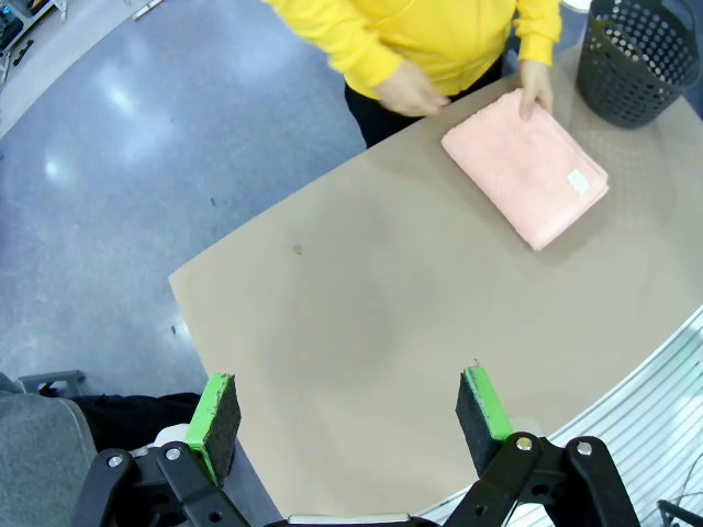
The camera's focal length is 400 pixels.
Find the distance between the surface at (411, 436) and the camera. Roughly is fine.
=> 60 cm
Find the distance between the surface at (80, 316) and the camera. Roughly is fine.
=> 178 cm
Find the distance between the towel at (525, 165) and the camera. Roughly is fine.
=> 62 cm
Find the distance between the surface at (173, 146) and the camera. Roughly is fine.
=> 189 cm
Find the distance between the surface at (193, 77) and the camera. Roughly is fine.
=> 199 cm
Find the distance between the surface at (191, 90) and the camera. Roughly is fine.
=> 196 cm
